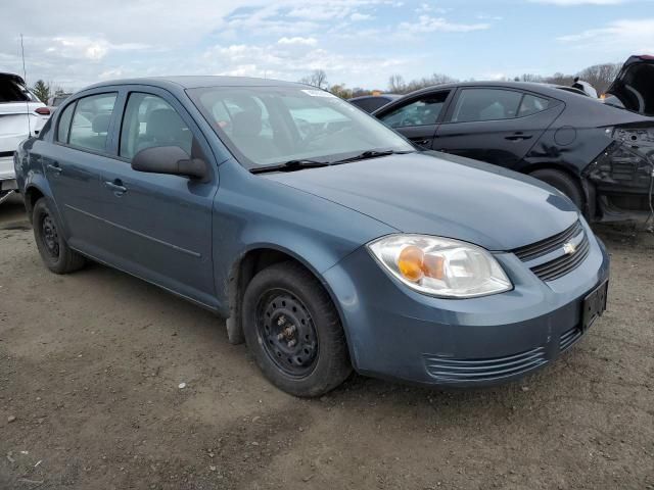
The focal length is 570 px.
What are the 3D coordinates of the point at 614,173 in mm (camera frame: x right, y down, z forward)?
(2434, -610, 4793)

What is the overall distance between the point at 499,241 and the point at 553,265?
336 millimetres

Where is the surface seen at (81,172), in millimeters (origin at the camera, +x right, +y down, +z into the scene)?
(-1723, -512, 3971)

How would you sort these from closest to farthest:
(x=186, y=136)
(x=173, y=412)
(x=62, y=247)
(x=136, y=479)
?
(x=136, y=479) → (x=173, y=412) → (x=186, y=136) → (x=62, y=247)

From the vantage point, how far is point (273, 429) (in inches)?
103

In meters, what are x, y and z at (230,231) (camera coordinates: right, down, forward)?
(-0.49, -0.07, 2.90)

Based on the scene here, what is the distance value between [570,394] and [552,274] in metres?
0.69

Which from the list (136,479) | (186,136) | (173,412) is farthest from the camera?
(186,136)

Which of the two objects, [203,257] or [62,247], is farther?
[62,247]

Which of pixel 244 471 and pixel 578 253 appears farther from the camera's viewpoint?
pixel 578 253

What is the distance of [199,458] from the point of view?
2.42 metres

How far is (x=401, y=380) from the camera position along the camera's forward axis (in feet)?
7.95

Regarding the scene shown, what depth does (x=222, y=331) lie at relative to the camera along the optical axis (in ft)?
12.1

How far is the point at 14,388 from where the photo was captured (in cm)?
304

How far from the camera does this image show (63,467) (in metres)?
2.39

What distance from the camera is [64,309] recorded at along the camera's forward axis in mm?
4086

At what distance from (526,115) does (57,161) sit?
4.06 metres

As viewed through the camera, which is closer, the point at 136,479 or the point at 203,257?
the point at 136,479

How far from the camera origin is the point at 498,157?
5340mm

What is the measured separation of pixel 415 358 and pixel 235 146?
1.51 m

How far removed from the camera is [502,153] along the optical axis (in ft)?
17.4

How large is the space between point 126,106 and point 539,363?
9.70ft

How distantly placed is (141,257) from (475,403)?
7.16 feet
